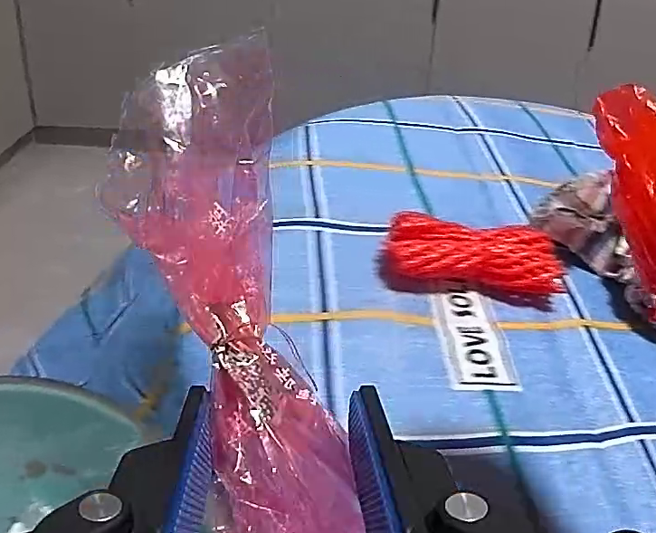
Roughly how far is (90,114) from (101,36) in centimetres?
27.3

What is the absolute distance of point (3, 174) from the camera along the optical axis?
5.043ft

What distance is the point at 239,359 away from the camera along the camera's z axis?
11.4 cm

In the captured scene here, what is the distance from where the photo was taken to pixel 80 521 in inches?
2.76

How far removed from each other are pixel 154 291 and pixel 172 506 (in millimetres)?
270

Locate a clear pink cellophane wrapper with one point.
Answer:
(216, 260)

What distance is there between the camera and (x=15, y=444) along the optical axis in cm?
27.2

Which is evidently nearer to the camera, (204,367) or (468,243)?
(204,367)

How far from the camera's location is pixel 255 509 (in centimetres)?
11.3

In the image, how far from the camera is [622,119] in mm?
125

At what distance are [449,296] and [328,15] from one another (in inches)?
48.76

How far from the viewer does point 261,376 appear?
4.46 inches

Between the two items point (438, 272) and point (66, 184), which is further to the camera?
point (66, 184)

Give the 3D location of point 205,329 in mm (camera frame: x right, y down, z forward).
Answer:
(-26, 14, 117)

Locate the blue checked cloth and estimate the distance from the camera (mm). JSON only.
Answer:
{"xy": [596, 468], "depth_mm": 225}

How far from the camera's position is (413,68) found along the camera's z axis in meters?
1.415

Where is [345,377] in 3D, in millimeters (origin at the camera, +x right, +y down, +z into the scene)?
(8, 50, 251)

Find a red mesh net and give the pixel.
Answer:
(470, 260)

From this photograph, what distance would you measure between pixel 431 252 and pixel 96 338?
0.918 ft

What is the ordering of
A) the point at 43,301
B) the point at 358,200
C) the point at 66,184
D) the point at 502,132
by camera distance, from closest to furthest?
1. the point at 358,200
2. the point at 502,132
3. the point at 43,301
4. the point at 66,184
